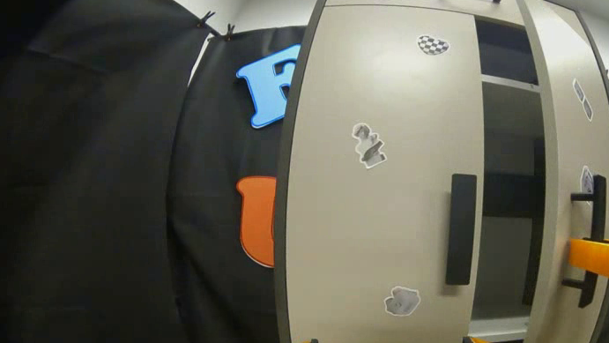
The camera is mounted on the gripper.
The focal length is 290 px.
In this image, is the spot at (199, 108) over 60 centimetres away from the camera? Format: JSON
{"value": true}

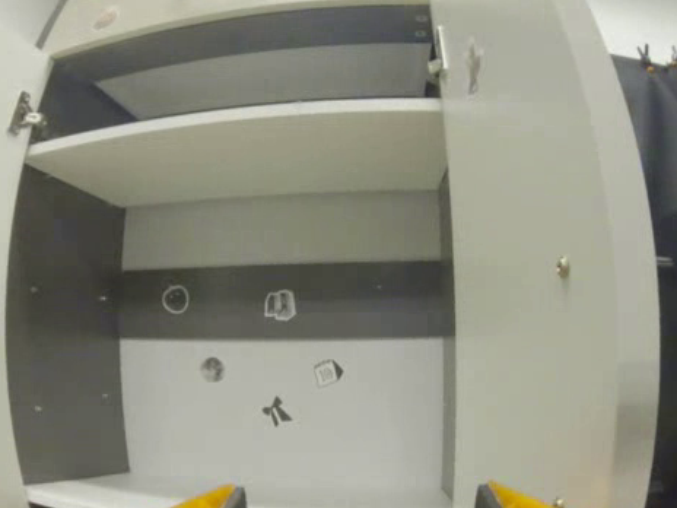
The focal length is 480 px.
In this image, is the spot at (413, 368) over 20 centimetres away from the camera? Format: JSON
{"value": true}

